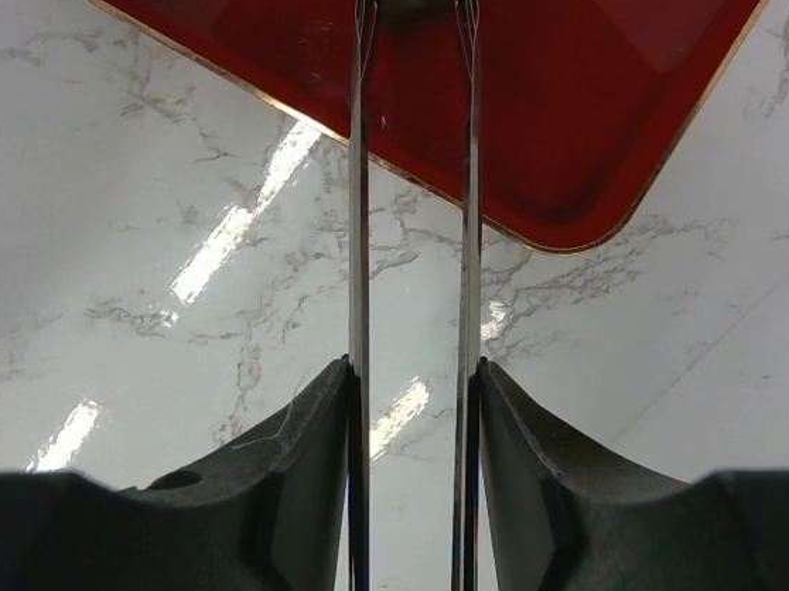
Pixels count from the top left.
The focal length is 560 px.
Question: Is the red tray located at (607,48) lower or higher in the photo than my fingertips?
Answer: The red tray located at (607,48) is higher in the photo.

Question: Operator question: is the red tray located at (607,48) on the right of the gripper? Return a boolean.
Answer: true

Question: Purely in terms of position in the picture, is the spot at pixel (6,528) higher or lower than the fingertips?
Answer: In the picture, the spot at pixel (6,528) appears lower than the fingertips.

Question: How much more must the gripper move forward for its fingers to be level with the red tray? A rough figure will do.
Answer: It's 5 inches.

